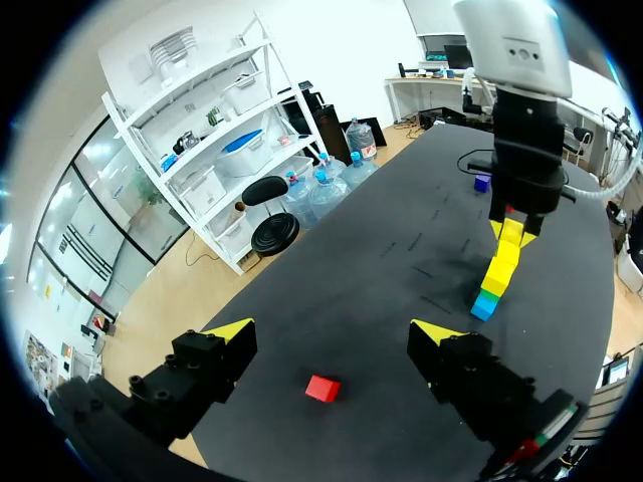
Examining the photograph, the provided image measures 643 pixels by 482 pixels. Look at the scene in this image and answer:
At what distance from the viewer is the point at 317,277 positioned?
37.8cm

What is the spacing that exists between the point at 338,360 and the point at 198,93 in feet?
6.452

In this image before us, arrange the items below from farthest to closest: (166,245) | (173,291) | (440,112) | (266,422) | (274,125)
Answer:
(166,245) → (440,112) → (173,291) → (274,125) → (266,422)

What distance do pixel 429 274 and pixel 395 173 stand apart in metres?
0.312

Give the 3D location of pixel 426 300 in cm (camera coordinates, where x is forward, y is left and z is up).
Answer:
(28.3, -14.1, -8.2)

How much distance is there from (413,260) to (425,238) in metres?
0.053

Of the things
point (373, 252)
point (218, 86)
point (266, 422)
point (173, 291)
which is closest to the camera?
point (266, 422)

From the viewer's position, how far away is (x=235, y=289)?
1550 mm

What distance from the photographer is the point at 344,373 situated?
25.4cm

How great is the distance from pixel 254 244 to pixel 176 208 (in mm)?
589

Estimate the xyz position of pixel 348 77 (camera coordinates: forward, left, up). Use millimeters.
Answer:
(1848, -192, 1909)

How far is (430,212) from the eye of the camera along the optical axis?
389mm

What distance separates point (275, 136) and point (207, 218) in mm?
1030

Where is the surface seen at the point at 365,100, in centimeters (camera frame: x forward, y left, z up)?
(214.2, -41.8, 177.9)

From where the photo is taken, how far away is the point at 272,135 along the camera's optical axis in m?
1.721

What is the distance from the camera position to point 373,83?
2049 mm

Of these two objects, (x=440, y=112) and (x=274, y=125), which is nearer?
(x=274, y=125)

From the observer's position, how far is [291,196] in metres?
1.383

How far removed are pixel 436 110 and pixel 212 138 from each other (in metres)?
2.668

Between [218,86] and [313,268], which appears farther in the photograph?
[218,86]

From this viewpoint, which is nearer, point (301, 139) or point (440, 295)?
point (440, 295)

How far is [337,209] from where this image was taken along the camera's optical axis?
48.8cm

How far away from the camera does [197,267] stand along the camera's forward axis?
1.948 metres
